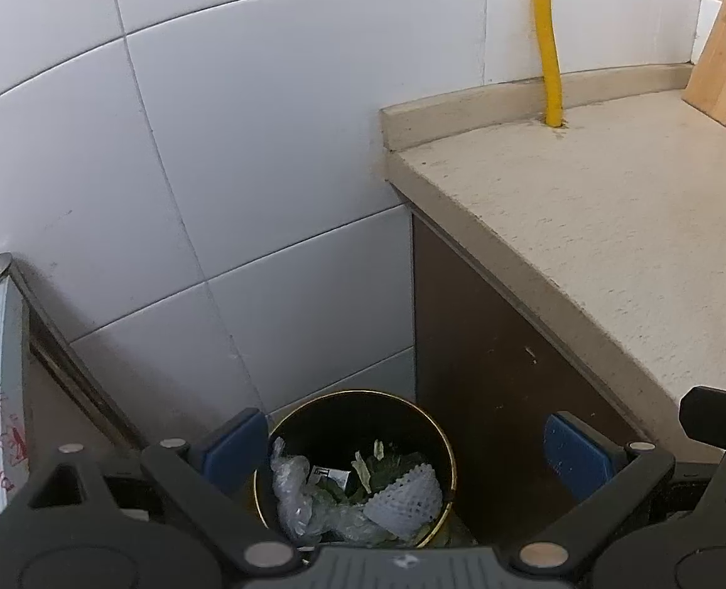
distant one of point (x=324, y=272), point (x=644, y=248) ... point (x=324, y=272)
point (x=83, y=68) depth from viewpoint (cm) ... 28
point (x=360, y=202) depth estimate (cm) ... 47
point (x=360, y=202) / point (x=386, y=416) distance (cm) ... 25
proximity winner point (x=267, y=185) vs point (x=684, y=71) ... point (x=267, y=185)
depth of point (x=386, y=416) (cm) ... 54
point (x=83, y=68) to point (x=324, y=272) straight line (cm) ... 32
